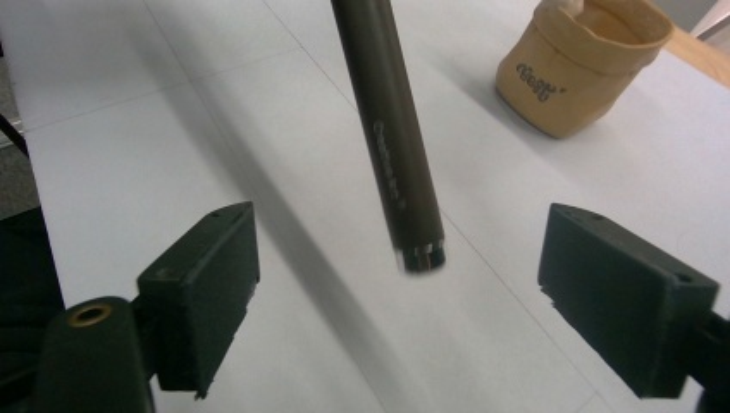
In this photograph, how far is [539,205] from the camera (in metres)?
0.241

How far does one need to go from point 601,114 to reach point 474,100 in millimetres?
88

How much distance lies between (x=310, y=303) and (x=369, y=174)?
0.091 meters

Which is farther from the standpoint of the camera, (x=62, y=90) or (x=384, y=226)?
(x=62, y=90)

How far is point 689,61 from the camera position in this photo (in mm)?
378

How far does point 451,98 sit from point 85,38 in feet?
0.952

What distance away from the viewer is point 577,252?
0.087 metres

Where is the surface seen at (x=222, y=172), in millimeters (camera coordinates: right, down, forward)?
(-89, -21, 235)

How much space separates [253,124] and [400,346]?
0.173 meters

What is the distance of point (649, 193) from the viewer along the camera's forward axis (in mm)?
253

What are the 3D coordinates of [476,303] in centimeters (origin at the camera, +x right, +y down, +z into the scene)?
(6.0, 5.3, 20.2)

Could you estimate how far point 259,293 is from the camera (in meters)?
0.196

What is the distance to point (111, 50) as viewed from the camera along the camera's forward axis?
28.6cm

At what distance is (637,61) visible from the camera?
0.216 m

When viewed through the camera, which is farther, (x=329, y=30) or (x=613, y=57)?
(x=329, y=30)

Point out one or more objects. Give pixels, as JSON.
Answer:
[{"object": "handle", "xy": [391, 129]}]

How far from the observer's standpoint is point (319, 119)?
0.266 m

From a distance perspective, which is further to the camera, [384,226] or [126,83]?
[126,83]
